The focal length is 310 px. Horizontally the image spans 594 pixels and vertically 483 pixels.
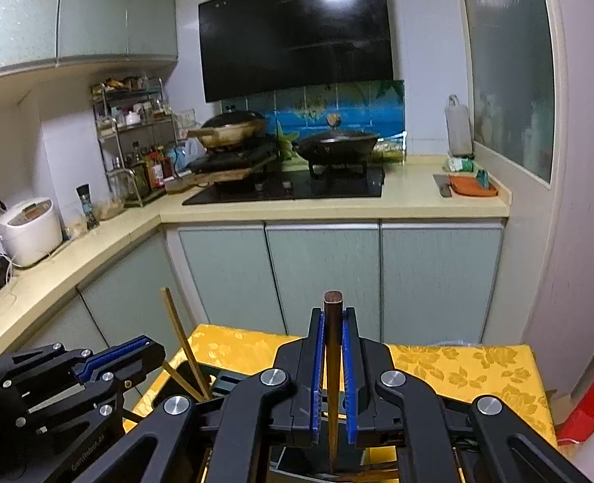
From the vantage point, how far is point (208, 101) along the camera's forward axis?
4.244 feet

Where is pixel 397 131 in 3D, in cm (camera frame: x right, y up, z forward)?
(43.4, 48.9, 125.4)

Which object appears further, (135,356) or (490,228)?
(490,228)

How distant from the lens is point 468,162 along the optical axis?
108.1 centimetres

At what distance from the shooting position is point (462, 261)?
84.9 centimetres

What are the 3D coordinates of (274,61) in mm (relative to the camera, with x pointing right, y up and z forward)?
(-114, 754, 1142)

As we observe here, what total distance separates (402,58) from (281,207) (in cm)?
85.1

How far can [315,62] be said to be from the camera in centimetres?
110.6

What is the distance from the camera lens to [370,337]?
1.07 metres

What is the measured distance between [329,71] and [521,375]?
1.19m

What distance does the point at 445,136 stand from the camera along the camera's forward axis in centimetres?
119.6

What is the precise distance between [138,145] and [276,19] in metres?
0.84

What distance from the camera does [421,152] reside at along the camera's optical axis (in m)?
1.26

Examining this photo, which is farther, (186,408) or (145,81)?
(145,81)

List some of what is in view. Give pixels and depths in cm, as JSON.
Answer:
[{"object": "dark brown chopstick", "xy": [333, 365], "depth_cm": 11.6}]

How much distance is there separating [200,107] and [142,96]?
321 millimetres

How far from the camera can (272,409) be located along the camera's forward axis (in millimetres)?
70

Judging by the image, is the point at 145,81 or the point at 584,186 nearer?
the point at 584,186
